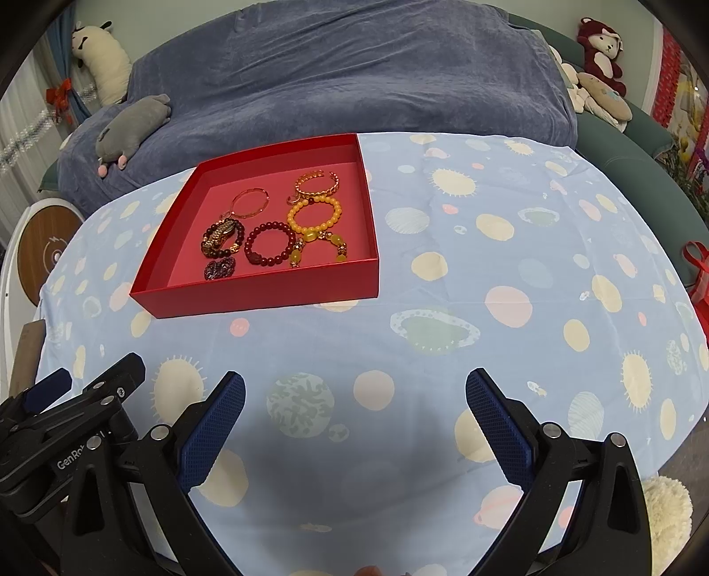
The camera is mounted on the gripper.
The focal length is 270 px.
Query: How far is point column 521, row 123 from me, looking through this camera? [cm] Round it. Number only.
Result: 71
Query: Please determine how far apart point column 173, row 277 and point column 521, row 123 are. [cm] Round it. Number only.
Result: 111
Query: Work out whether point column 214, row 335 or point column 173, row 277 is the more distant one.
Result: point column 173, row 277
